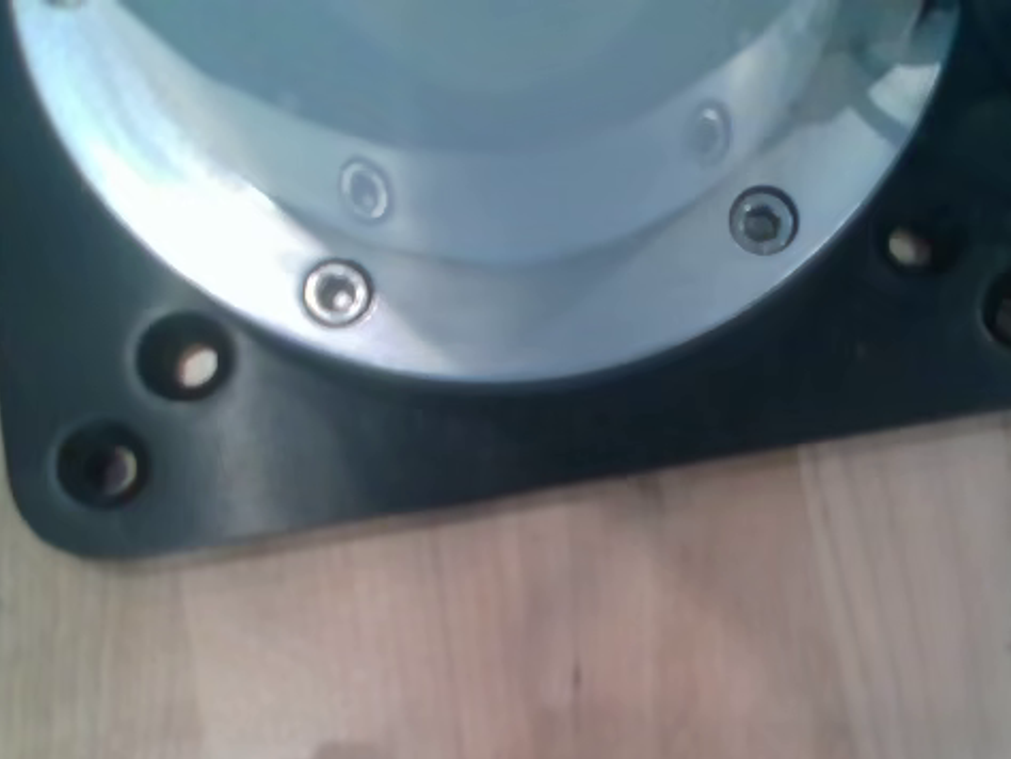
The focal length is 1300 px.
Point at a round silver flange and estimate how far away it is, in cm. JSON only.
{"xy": [523, 237], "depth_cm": 12.3}
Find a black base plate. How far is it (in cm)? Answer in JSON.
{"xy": [587, 448], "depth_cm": 16.5}
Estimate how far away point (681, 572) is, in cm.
18.0
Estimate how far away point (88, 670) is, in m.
0.18
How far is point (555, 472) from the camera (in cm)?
16.7
